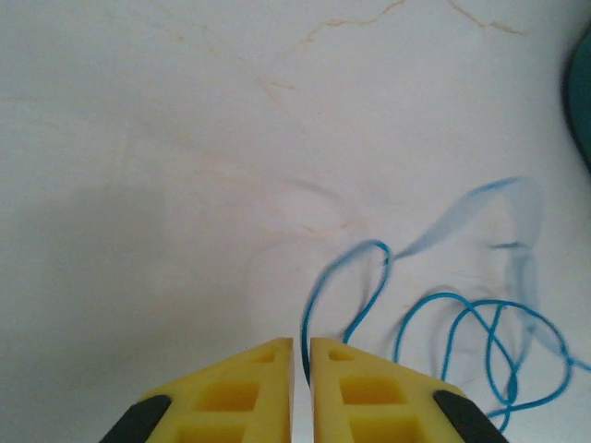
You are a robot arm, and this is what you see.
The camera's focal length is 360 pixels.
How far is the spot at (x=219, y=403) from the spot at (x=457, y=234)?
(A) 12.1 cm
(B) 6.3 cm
A

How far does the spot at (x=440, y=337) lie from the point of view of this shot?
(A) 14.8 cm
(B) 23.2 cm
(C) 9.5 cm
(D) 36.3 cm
A

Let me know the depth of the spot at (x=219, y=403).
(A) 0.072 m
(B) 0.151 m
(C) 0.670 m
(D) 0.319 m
A

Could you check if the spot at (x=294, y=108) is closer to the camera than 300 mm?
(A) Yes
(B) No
A

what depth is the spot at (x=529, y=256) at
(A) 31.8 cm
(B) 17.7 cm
B

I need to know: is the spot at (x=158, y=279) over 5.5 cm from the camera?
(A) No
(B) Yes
B

